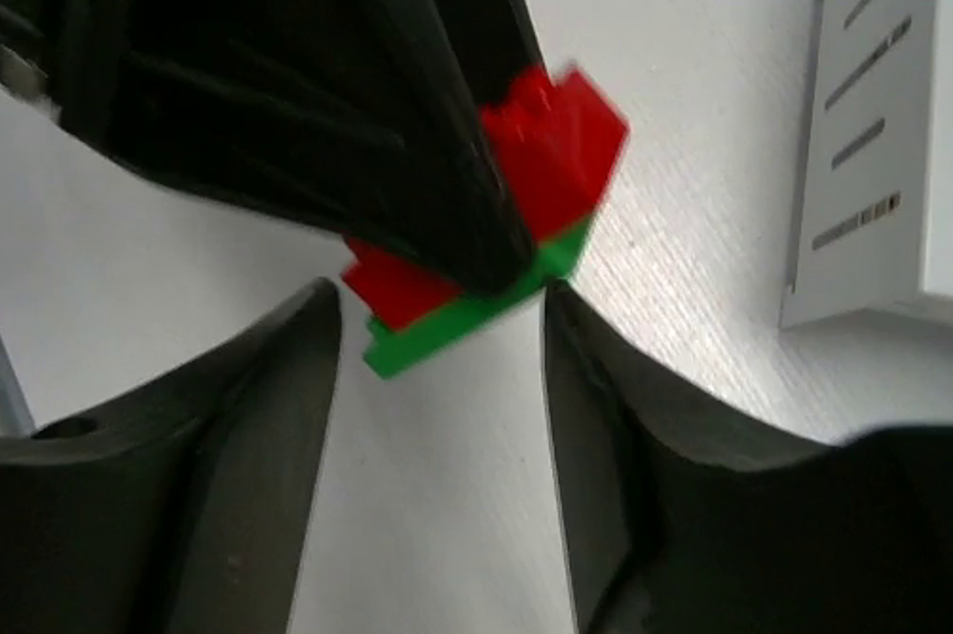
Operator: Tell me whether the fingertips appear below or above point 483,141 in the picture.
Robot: Below.
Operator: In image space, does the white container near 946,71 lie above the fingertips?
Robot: Yes.
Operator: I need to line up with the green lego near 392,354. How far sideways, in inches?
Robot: Left 0.5 in.
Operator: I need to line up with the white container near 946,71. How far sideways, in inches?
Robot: Right 5.9 in.
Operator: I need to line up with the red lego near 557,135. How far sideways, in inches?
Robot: Right 0.9 in.
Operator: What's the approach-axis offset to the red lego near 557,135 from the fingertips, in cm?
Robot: About 1.6 cm.
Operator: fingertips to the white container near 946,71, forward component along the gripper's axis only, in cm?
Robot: About 9.4 cm.
